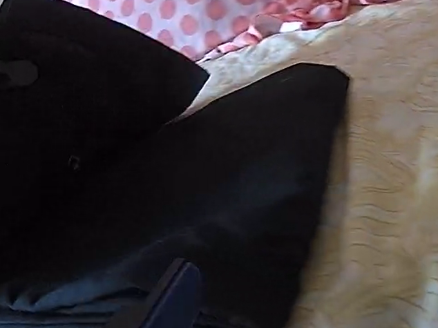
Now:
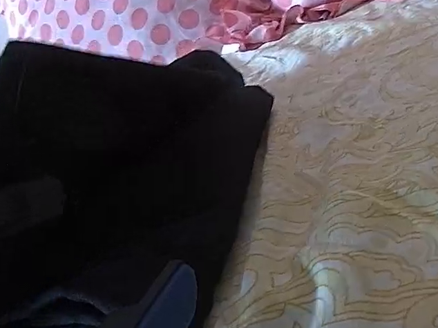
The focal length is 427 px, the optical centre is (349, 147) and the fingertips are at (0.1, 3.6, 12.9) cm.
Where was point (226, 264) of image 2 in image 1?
[311, 253]
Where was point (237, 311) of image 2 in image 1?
[340, 304]
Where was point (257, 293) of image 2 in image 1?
[363, 286]
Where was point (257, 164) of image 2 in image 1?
[337, 147]
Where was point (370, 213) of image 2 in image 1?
out of view
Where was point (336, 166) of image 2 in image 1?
[431, 155]
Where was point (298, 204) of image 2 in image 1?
[390, 192]
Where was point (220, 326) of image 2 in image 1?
[320, 319]
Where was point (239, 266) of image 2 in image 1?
[330, 256]
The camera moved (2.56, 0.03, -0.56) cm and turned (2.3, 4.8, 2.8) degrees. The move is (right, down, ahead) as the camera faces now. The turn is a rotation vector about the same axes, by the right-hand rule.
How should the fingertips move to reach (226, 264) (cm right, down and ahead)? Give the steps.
Match in image 1: (311, 253)
Lens distortion: too large to triangulate
Estimated depth ≈ 15.4 cm
Right of the camera ≈ -4.7 cm
Down from the camera ≈ 4.5 cm
Offset = (right, down, depth) − fingertips = (-4.7, 4.5, 15.4) − (0.1, 3.6, 12.9) = (-4.8, 0.9, 2.5) cm
Between the fingers? no
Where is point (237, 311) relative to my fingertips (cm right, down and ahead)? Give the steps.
Match in image 1: (340, 304)
Lens distortion: too large to triangulate
Estimated depth ≈ 13.1 cm
Right of the camera ≈ -3.7 cm
Down from the camera ≈ 5.5 cm
Offset = (right, down, depth) − fingertips = (-3.7, 5.5, 13.1) − (0.1, 3.6, 12.9) = (-3.8, 1.9, 0.2) cm
Between the fingers? no
